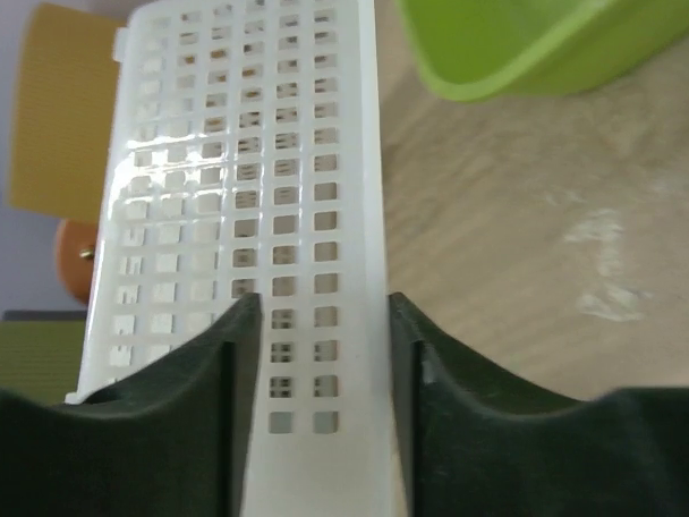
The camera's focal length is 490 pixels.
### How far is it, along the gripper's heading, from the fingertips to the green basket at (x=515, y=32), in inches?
8.3 in

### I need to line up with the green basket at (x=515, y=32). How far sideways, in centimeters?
11.6 cm right

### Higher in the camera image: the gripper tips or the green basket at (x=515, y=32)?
the green basket at (x=515, y=32)

